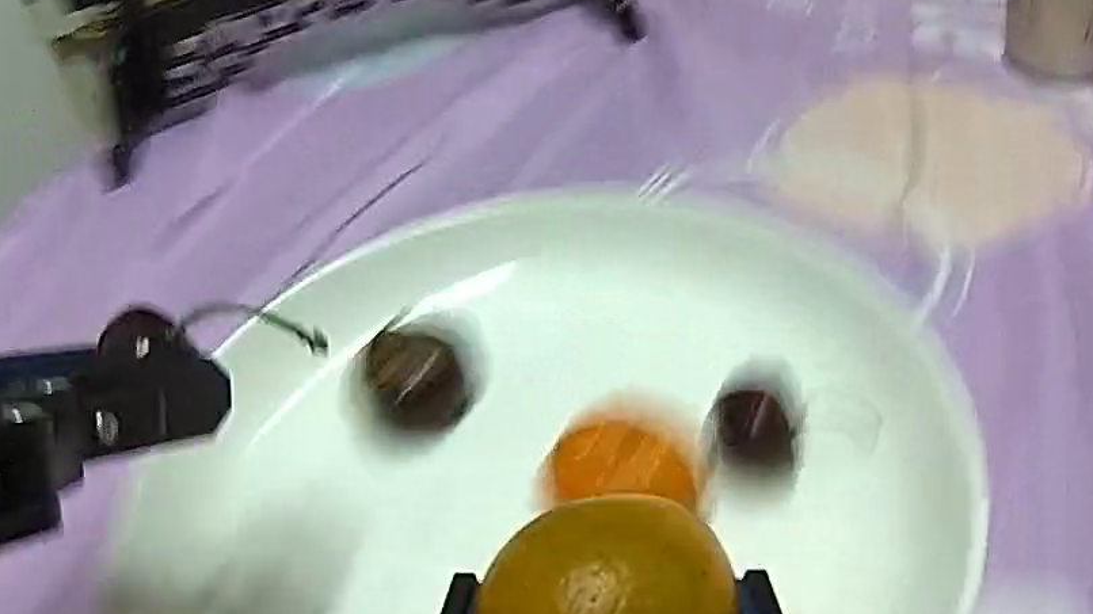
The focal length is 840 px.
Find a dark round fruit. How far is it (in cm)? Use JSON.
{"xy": [412, 373], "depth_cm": 26.3}
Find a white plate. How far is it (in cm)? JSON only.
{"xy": [285, 556], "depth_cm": 24.7}
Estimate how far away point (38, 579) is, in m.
0.254
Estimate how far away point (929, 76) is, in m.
0.425
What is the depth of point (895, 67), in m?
0.437
